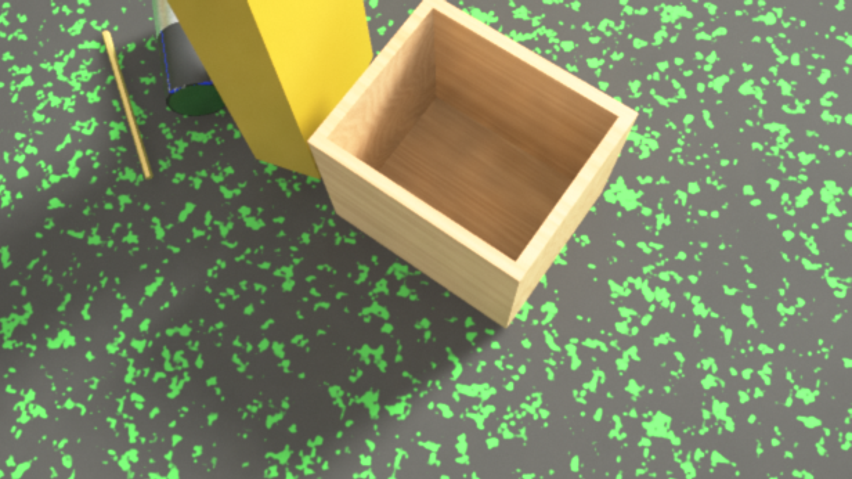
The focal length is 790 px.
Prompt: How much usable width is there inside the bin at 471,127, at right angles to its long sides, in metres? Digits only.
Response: 0.060

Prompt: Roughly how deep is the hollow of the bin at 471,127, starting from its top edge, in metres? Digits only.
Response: 0.062

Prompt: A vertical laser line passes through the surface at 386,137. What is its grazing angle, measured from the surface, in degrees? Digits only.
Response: 0

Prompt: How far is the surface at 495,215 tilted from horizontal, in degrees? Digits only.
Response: 0

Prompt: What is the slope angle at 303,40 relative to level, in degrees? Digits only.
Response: 90

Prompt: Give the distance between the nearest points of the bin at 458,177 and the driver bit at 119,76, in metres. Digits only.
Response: 0.079

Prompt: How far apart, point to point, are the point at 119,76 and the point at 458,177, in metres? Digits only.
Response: 0.154

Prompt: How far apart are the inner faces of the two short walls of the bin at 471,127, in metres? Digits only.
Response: 0.074

